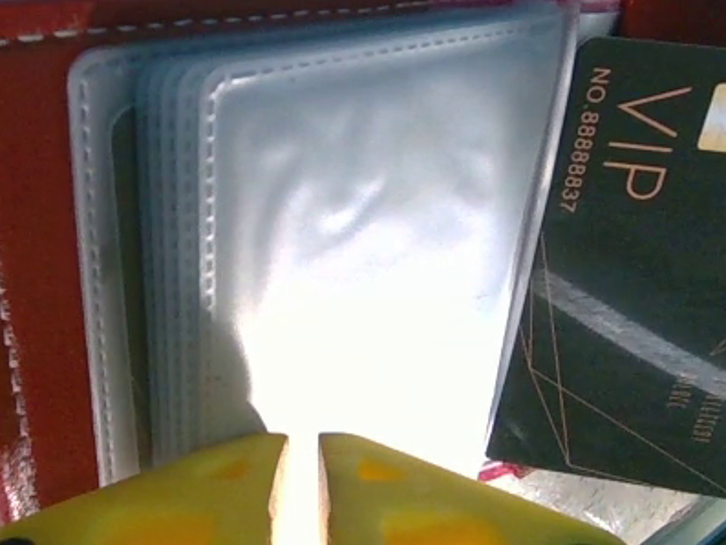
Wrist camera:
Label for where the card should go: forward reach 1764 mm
What's the z-distance of the surface at x=536, y=525 from the camera? 70mm.
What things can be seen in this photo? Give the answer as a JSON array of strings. ["red wallet-like holder", "clear plastic sleeves", "black VIP card", "yellow gripper jaws"]
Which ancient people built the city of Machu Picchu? The Inca
What's the spatial distance between the surface at x=536, y=525 and the surface at x=662, y=209? 62mm.
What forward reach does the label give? The label gives a forward reach of 1764 mm.
The glossy black VIP card at x=673, y=264: more than 200mm from the lens or not? Yes or no? No.
Calculate the distance from the surface at x=57, y=363 to the glossy black VIP card at x=673, y=264. 93mm.
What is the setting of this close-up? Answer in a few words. An open red wallet-like holder
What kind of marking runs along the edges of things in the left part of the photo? There are rows of short, stitch-like dashes along the edges.
